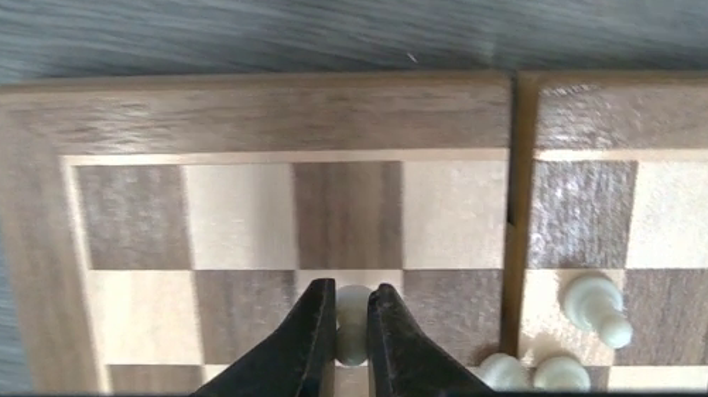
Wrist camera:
the white pawn @ column 591, row 303 measured width = 0.019 m
